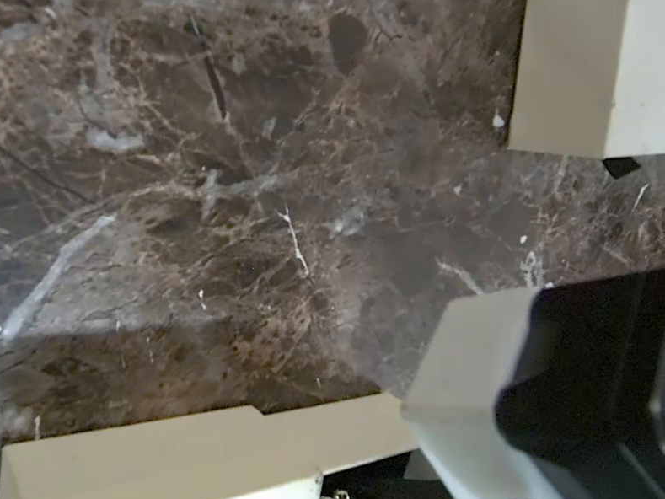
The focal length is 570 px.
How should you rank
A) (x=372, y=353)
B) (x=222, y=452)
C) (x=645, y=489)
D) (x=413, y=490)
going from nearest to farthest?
1. (x=645, y=489)
2. (x=222, y=452)
3. (x=413, y=490)
4. (x=372, y=353)

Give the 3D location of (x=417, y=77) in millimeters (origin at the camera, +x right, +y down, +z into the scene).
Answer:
(27, -56, 204)

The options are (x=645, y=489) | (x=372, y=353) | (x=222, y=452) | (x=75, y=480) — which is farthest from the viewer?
(x=372, y=353)

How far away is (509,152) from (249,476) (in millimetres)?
164

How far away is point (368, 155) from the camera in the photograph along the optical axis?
197mm

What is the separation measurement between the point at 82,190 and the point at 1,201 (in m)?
0.020

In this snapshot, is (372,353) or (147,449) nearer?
(147,449)

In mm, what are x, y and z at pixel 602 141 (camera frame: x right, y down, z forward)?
(90, -36, 219)

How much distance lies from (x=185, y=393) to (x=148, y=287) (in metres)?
0.036

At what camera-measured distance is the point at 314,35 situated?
6.67 inches

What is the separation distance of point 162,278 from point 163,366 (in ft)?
0.084

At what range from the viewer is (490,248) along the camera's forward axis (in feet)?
0.847

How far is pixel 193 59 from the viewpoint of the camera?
14.4 centimetres

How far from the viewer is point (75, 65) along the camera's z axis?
124 mm

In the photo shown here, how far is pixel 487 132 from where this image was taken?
237 millimetres

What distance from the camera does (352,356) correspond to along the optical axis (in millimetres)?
217

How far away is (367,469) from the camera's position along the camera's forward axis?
8.19 inches

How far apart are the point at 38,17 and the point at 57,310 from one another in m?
0.068

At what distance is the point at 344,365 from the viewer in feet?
0.705

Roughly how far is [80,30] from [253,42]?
50 mm

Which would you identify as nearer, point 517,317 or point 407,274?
point 517,317

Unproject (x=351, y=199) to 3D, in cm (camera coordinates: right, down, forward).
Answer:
(0.5, -1.6, 19.7)

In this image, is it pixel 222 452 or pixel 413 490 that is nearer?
pixel 222 452
